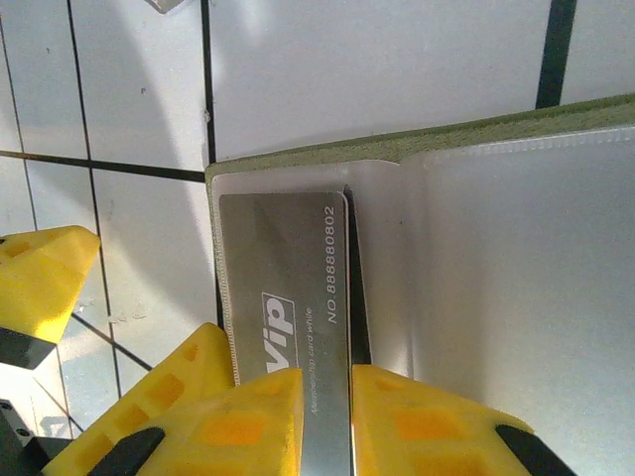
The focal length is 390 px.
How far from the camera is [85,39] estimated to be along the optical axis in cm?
17.4

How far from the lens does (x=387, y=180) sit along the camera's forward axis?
0.09 meters

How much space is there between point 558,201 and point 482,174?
14mm

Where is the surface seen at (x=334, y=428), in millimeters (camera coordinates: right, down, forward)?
(5, 49, 103)

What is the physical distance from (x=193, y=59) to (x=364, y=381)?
0.376 feet

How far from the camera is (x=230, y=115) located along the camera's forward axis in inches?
4.90

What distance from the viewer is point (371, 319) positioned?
92 millimetres

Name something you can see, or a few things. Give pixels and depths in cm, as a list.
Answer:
- grey card (283,268): 10.5 cm
- card holder (446,134): 8.1 cm

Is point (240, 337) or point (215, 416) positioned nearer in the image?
point (215, 416)

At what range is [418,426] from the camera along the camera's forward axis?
68 millimetres

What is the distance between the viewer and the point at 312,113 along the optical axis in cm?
10.4

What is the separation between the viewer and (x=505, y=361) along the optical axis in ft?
0.27

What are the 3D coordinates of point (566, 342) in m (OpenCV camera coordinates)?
(0.047, 0.019, 0.074)

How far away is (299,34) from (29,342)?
0.19 meters

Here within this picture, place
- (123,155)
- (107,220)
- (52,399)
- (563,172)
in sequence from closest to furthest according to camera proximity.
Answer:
1. (563,172)
2. (123,155)
3. (107,220)
4. (52,399)

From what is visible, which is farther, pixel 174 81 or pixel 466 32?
pixel 174 81

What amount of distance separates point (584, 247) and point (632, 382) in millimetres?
25

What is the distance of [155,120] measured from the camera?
0.15m
